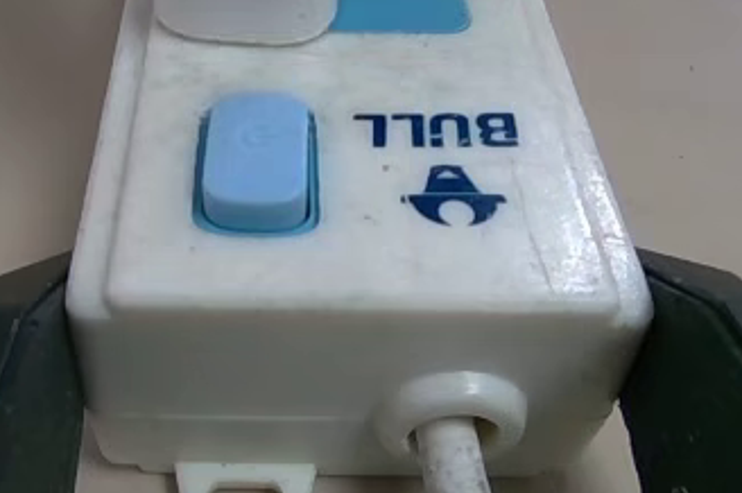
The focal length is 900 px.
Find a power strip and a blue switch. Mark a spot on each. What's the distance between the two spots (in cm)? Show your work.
Power strip: at (354, 238), depth ≈ 9.0 cm
Blue switch: at (259, 154), depth ≈ 9.3 cm
Offset in the image plane ≈ 1.3 cm
Depth offset = 9.3 − 9.0 = 0.3 cm
Distance = √(offset in the image plane² + depth offset²) = √(1.3² + 0.3²) = 1.3 cm
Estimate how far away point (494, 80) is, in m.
0.108
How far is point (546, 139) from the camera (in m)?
0.100
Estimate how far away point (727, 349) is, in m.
0.074
